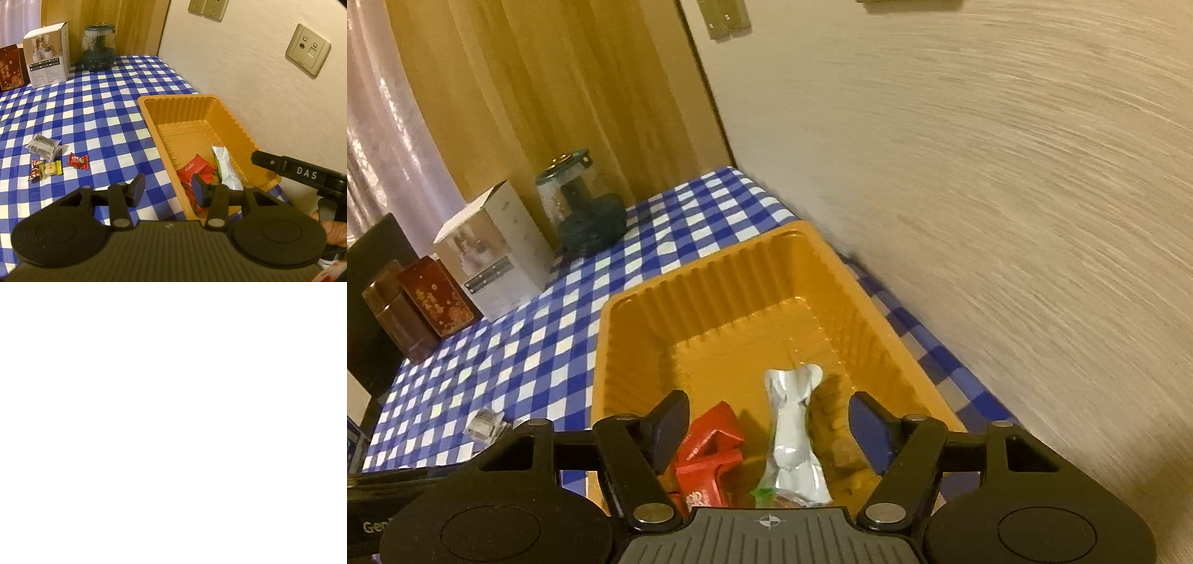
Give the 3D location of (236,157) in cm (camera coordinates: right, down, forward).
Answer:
(15.7, 4.8, 35.2)

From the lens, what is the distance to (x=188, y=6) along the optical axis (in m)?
0.448

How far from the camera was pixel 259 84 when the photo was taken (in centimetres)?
33.4

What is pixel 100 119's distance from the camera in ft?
1.173

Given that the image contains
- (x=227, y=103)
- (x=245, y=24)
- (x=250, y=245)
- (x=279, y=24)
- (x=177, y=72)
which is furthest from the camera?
(x=177, y=72)

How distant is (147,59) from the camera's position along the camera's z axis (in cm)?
65.1

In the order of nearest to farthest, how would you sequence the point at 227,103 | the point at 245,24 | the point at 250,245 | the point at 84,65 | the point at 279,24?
the point at 250,245 < the point at 279,24 < the point at 245,24 < the point at 227,103 < the point at 84,65

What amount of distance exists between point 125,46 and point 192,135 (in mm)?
499

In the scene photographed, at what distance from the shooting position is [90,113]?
1.198ft

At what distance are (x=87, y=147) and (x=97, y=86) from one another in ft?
0.767

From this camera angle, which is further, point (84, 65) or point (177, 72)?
point (177, 72)

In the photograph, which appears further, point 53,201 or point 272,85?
point 272,85

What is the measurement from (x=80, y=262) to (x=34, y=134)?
384mm

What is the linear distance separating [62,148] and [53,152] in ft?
0.115

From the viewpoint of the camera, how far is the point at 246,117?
0.393 m

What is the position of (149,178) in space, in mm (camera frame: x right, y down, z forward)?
(-35, 75, 286)

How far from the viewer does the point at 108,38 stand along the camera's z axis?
0.435 metres

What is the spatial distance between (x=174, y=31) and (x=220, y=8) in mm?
261

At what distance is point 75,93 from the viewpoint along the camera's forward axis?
407mm

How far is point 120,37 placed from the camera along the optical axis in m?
0.556

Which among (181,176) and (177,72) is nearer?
(181,176)

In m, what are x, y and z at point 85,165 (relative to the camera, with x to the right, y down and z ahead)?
(-0.154, 0.054, 0.269)

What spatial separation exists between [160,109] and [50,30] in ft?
1.357
